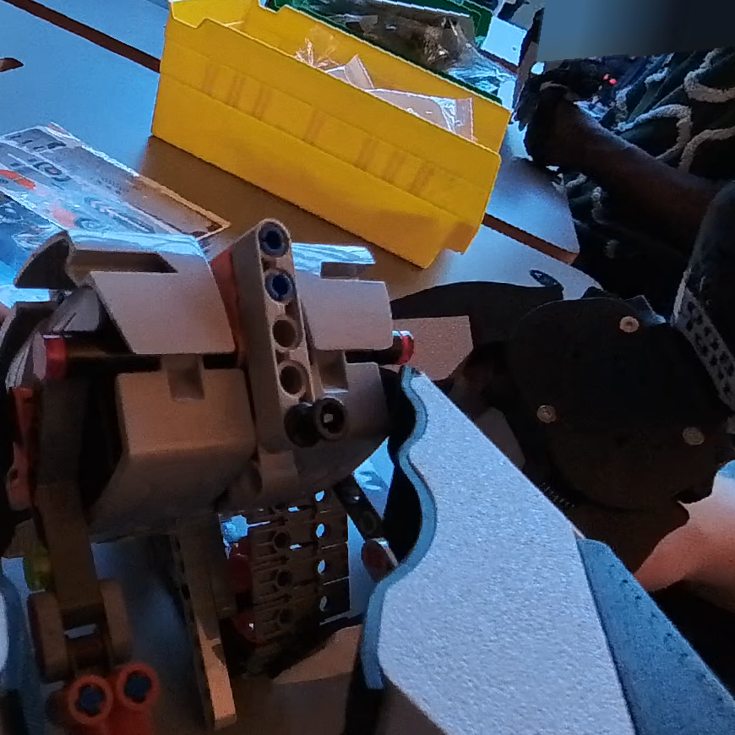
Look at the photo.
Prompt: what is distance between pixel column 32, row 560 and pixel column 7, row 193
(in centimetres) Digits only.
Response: 35.7

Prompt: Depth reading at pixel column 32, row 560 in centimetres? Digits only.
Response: 11.4

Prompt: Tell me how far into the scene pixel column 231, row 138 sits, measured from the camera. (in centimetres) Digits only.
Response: 57.2

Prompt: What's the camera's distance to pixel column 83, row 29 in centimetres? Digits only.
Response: 79.0

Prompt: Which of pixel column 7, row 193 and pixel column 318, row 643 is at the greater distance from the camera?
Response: pixel column 7, row 193

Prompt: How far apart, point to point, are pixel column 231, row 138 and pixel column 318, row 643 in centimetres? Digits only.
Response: 47.0

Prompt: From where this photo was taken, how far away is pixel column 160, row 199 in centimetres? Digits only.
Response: 48.9

